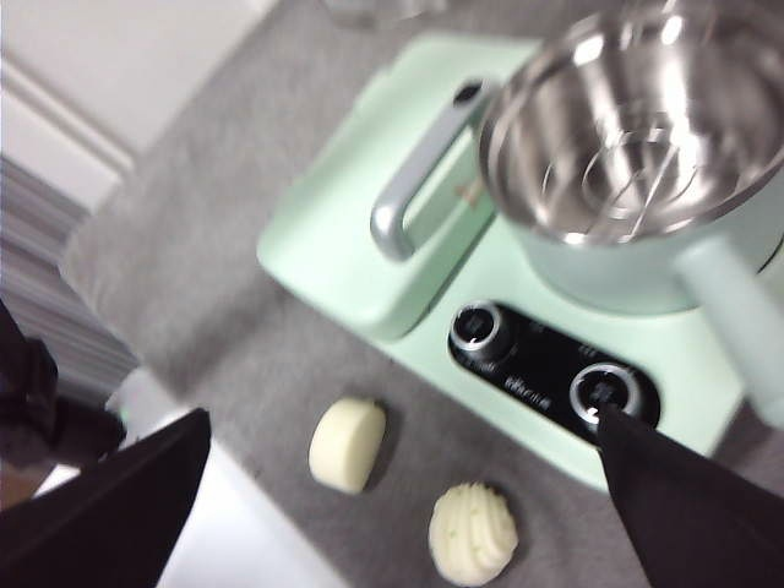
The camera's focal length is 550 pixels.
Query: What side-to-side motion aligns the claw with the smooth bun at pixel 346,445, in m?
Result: Left 0.039 meters
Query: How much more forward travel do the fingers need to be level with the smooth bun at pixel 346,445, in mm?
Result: Approximately 215 millimeters
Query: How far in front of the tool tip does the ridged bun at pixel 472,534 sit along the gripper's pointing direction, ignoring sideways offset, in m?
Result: Approximately 0.151 meters
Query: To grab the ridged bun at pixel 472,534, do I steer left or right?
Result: Right
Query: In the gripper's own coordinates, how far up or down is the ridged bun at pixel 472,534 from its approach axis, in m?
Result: Down 0.182 meters
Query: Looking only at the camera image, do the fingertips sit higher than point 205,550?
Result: Yes
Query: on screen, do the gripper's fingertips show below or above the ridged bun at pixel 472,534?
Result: Above
